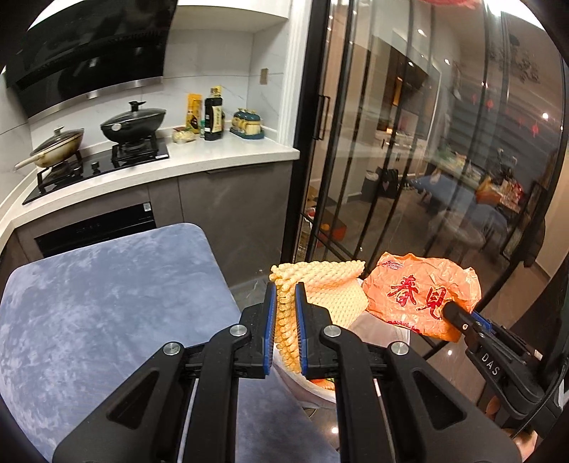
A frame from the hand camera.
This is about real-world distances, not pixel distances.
how far away is the point at column 263, row 162 from the point at column 423, row 161
59.9 centimeters

how far away is the point at column 117, row 176 from the point at column 203, row 258
50.7 centimeters

how far away is the point at column 360, row 152 from the point at column 130, row 139
92.8 centimeters

Give me the range from the camera to the point at column 419, row 204.
56.9 centimeters

